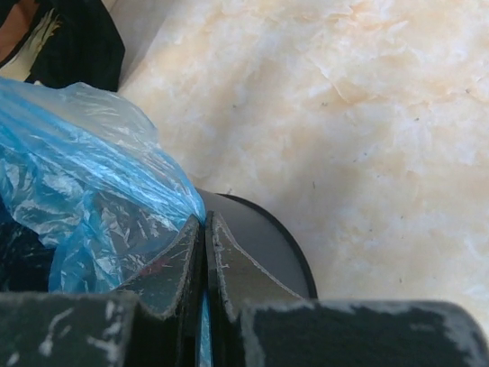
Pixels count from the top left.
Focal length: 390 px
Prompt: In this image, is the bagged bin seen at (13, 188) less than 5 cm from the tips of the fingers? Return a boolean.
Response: false

